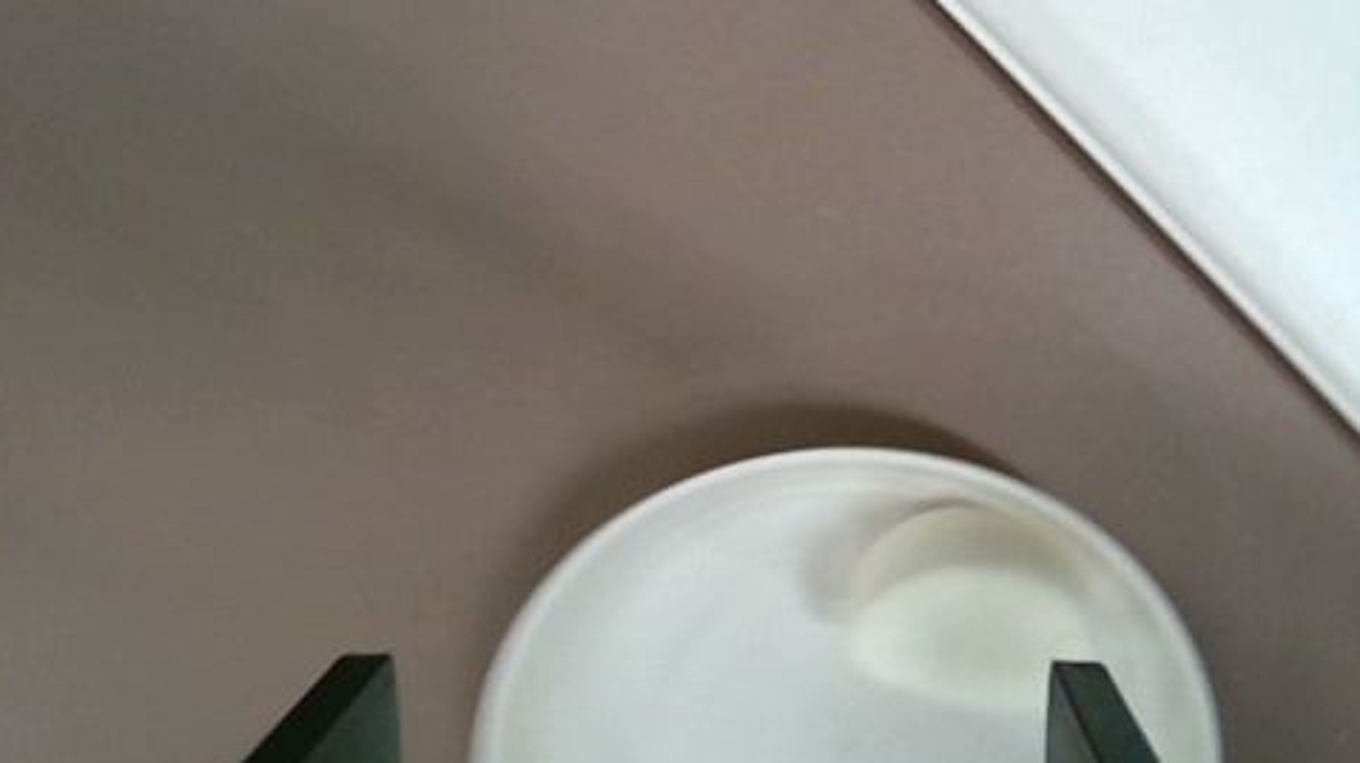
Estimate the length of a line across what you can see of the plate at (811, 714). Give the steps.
Real span ~ 19.0 cm
Opposite edges: (479, 714), (1213, 714)
Span in the image = 1213 - 479 = 734 px
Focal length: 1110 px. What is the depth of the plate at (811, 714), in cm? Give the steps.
Distance from the camera = focal length * real span / span in the image = 1110 * 19.0 / 734 = 28.7 cm
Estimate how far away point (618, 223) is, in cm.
28.5
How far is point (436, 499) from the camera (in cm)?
30.1
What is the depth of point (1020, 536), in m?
0.273
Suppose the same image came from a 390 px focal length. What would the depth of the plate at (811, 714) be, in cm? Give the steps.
Distance from the camera = focal length * real span / span in the image = 390 * 19.0 / 734 = 10.1 cm
